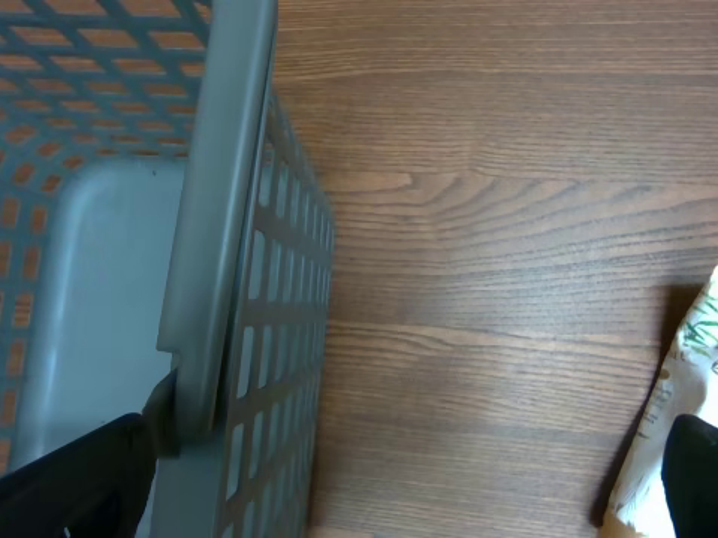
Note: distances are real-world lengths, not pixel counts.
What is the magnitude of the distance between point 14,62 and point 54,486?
30.5cm

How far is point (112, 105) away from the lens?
325mm

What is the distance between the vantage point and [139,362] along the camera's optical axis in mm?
401

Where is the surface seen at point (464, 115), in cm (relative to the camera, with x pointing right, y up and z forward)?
(8.7, 12.5, 39.2)

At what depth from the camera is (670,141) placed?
35.8 centimetres

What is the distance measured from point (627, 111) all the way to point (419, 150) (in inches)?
6.59

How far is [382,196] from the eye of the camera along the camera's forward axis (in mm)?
398

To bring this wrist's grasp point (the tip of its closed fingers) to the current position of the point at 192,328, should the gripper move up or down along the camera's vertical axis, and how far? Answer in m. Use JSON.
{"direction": "up", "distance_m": 0.020}

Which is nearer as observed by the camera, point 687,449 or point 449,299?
point 687,449

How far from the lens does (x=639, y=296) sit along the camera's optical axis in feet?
1.15

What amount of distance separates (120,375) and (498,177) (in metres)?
0.34

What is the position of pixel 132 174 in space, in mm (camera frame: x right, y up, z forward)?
(-188, 79, 421)

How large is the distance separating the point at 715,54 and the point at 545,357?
27.5 centimetres

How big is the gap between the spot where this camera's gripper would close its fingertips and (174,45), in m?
0.25

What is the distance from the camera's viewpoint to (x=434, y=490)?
366mm

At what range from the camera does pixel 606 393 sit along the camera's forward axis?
349 millimetres

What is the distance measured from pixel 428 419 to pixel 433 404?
12 mm

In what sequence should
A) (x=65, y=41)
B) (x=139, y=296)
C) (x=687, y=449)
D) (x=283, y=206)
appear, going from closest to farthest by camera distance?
1. (x=687, y=449)
2. (x=283, y=206)
3. (x=65, y=41)
4. (x=139, y=296)

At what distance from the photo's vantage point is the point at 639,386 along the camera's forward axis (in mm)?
345

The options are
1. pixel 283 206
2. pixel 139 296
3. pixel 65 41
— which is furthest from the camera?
pixel 139 296

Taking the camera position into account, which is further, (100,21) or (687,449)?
(100,21)

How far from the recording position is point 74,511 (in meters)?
0.08

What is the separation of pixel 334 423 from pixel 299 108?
0.864ft

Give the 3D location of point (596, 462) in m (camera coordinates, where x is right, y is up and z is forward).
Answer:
(0.176, -0.144, 0.345)

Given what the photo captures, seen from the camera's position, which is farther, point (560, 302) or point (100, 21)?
point (560, 302)

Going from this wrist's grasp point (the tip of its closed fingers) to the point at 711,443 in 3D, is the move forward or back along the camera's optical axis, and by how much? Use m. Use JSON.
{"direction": "back", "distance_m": 0.020}

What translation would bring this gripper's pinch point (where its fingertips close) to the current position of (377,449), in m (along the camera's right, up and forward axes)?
(0.008, -0.106, 0.283)
